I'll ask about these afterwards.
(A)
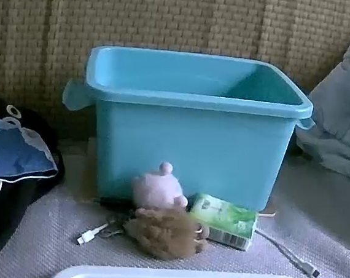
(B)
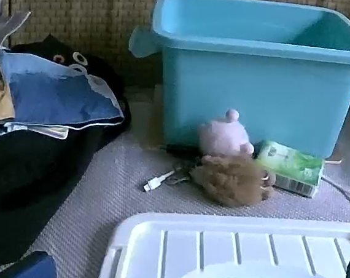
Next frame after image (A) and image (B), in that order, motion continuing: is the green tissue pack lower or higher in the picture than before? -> higher
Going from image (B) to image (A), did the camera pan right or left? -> right
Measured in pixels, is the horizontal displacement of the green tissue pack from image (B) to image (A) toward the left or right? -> left
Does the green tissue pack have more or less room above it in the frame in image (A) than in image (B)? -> more
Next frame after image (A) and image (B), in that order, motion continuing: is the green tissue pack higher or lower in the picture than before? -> higher
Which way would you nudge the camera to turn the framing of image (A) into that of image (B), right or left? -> left
